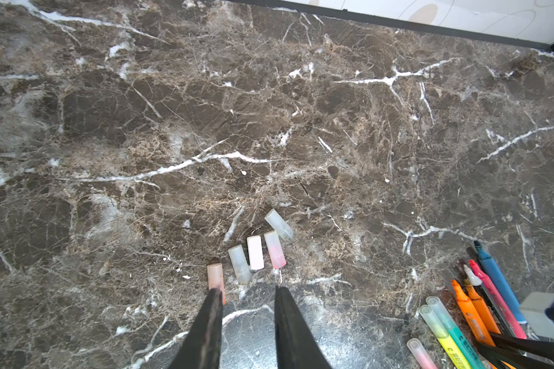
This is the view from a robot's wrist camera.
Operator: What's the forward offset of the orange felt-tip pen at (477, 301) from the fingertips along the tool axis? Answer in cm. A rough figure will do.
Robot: 13 cm
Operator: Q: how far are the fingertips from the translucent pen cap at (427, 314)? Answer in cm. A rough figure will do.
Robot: 31 cm
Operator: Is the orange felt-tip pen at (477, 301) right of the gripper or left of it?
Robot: right
